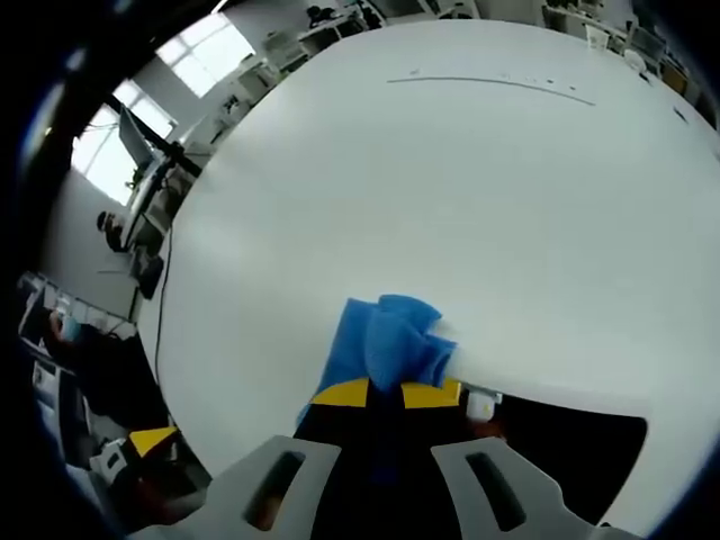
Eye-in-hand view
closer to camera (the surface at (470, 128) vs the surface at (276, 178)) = the surface at (470, 128)
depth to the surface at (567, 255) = 11.9 cm
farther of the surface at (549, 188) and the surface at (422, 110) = the surface at (422, 110)
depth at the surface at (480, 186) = 15.9 cm
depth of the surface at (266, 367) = 17.0 cm
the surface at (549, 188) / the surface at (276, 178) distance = 29.1 cm
